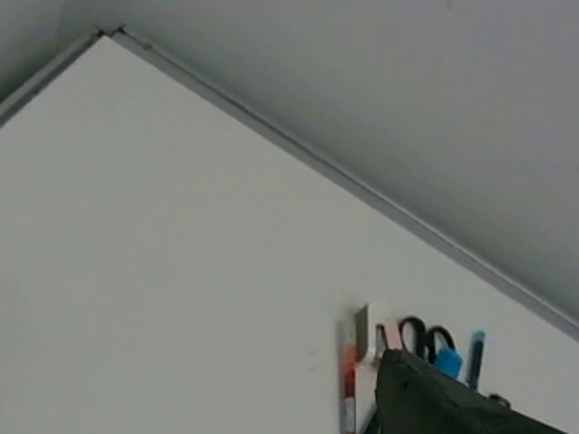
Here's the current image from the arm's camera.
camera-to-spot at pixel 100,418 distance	49cm.
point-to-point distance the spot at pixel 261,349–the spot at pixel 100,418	16cm.
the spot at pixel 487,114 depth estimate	76cm.
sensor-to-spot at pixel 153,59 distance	79cm.
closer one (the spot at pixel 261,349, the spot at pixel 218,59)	The spot at pixel 261,349.
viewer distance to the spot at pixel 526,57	71cm.
